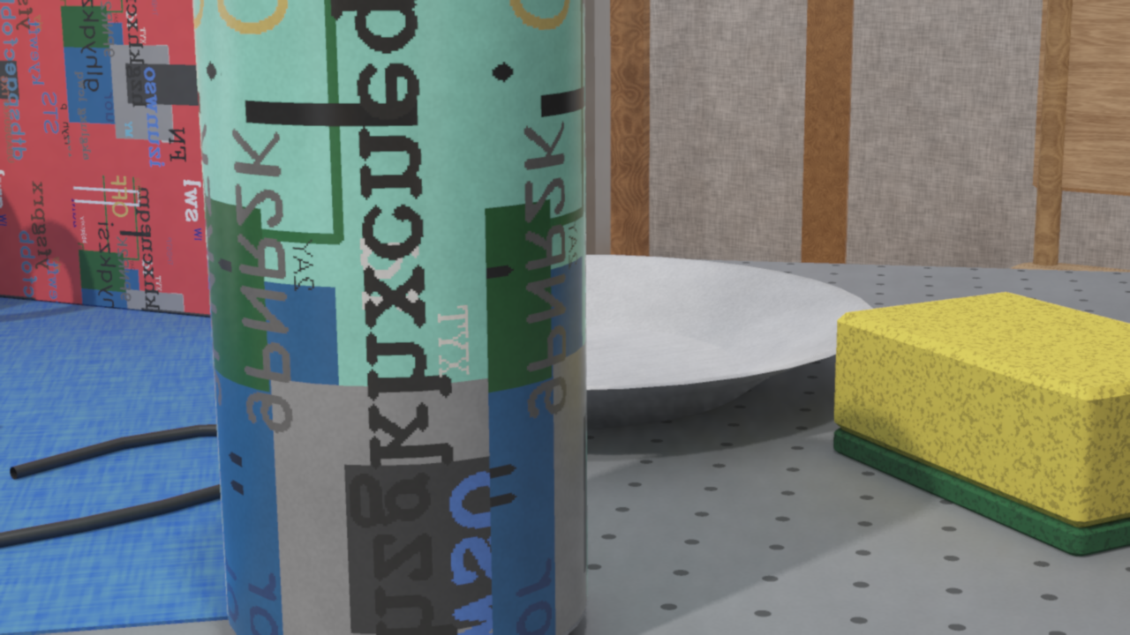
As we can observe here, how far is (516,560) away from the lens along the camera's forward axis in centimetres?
27.3

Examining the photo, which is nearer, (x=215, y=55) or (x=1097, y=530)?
(x=215, y=55)

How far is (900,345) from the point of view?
1.239ft

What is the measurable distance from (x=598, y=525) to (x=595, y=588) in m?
0.04

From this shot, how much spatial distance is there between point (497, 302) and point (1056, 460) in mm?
138

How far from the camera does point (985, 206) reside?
3.90m

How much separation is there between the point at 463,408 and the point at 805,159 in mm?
2136

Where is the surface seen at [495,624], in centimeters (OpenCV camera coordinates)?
(-1.2, 5.2, 27.3)

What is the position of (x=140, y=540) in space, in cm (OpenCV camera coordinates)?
(-9.1, 4.8, 34.7)

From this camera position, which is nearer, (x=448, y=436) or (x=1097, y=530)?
(x=448, y=436)

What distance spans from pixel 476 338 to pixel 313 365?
0.03 meters

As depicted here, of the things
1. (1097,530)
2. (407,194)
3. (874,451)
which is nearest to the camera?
(407,194)

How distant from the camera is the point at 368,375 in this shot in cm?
25.8

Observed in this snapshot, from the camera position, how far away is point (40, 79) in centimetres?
56.8

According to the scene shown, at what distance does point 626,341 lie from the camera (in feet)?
1.66

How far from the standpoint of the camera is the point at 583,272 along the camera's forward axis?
0.28 metres

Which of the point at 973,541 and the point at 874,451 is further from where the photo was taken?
the point at 874,451

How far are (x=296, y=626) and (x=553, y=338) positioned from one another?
6.5 centimetres

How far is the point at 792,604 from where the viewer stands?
1.024 ft

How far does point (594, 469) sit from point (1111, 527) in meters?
0.12

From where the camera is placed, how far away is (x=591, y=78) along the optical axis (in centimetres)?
302.2

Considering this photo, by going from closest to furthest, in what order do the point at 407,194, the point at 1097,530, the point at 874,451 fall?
1. the point at 407,194
2. the point at 1097,530
3. the point at 874,451

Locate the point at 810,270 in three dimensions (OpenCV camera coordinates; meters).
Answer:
(0.097, -0.019, 0.641)
